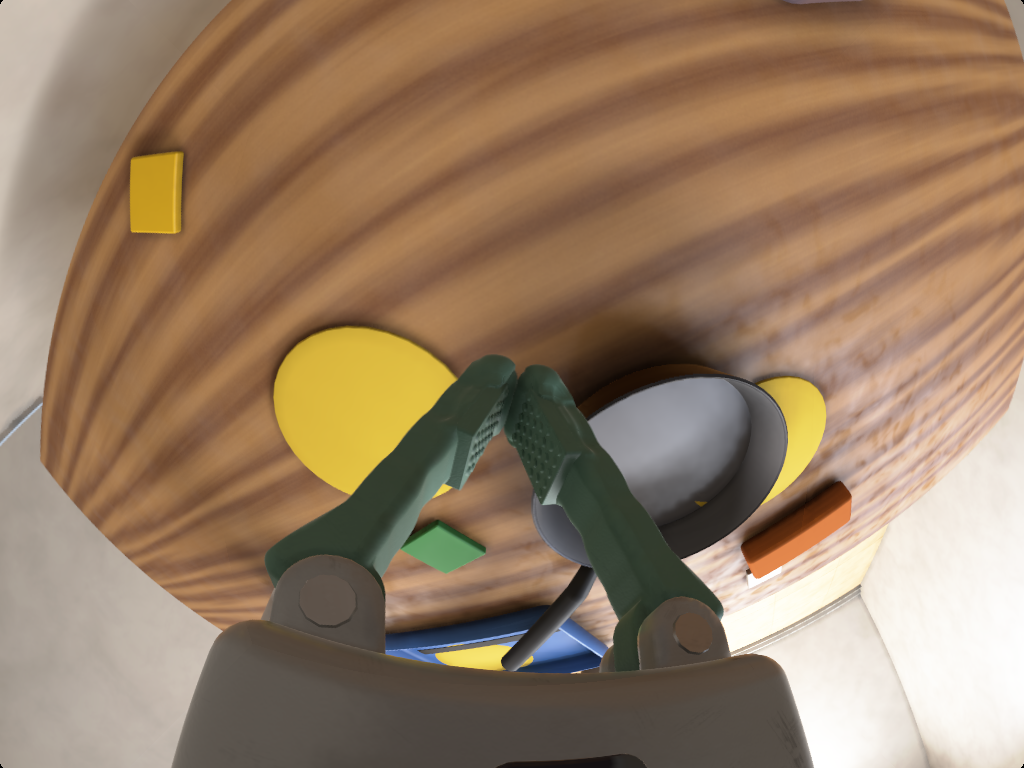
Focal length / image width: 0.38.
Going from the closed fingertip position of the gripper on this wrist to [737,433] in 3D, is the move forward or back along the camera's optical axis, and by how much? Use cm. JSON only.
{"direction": "forward", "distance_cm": 10.5}

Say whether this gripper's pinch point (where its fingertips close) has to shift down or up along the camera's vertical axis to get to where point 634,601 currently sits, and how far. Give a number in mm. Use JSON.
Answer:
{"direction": "down", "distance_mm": 44}

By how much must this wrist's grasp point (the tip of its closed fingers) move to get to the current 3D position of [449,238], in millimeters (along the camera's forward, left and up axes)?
(45, 30, 76)

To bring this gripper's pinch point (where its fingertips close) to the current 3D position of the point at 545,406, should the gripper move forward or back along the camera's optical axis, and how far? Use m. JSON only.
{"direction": "back", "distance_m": 0.022}

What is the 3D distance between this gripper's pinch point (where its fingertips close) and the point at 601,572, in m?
0.070

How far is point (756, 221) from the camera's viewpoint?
0.171 m

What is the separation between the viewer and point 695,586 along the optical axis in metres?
0.069

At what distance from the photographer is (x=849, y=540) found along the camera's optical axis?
358 millimetres

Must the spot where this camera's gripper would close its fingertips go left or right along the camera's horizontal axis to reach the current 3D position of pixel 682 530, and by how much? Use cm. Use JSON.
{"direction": "right", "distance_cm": 14.1}

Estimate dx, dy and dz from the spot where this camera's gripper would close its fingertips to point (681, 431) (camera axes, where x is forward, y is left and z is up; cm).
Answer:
(10.2, -11.4, -2.8)

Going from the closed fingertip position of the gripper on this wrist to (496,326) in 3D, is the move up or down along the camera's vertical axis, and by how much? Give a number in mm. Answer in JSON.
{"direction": "up", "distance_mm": 34}

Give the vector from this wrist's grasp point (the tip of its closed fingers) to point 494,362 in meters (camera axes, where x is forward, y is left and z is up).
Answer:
(-0.017, 0.005, 0.010)

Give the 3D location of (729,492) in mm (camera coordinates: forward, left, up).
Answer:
(264, -173, -86)

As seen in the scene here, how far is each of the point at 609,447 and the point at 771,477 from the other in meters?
0.128

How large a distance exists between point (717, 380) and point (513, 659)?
0.323 m

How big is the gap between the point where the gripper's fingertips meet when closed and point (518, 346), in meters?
0.080

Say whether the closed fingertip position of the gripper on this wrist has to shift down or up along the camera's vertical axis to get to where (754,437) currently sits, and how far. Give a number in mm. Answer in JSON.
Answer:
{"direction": "down", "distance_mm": 35}

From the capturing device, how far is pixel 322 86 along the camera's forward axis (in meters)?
0.135

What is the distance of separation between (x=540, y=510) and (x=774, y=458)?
16.9 cm

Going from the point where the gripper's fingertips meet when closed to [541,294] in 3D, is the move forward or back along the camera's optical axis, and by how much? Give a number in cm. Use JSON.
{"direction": "forward", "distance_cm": 6.0}
